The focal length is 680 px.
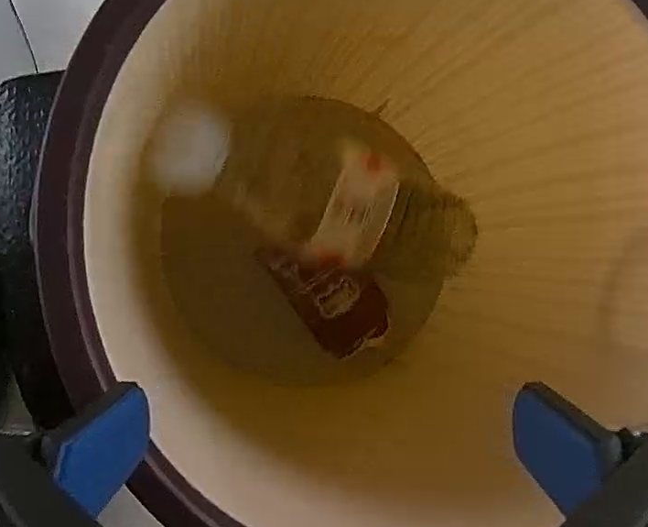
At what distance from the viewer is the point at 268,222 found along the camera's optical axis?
429 millimetres

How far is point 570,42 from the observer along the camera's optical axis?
255mm

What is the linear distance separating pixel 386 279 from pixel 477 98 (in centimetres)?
14.8

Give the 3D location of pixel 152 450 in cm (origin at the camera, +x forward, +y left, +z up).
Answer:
(18.4, 4.8, -5.3)

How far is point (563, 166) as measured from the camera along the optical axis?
31.0 centimetres

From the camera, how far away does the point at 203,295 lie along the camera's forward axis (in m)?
0.426

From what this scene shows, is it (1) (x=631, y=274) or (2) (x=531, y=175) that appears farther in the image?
(2) (x=531, y=175)

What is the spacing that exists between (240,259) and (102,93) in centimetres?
25.3

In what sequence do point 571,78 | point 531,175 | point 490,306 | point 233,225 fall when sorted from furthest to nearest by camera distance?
1. point 233,225
2. point 490,306
3. point 531,175
4. point 571,78

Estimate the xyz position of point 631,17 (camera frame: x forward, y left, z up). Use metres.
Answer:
(0.227, -0.116, 0.091)

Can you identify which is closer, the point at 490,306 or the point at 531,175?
the point at 531,175

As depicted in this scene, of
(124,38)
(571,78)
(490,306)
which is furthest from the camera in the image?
(490,306)

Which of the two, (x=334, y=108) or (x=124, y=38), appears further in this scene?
(x=334, y=108)

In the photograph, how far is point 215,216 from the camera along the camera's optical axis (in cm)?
42.7

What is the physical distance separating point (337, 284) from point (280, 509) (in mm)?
222

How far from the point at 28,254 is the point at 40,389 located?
8.9 cm

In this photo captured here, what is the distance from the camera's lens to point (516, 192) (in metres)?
0.361

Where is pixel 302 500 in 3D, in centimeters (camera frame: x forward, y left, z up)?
(24.1, 0.8, -8.7)

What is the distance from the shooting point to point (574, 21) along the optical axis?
24.4 cm

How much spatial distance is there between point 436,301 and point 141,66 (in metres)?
0.294

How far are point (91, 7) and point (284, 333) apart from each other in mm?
441

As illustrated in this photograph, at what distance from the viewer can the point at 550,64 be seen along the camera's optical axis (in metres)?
0.275

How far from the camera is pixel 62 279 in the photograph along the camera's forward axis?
0.174 m
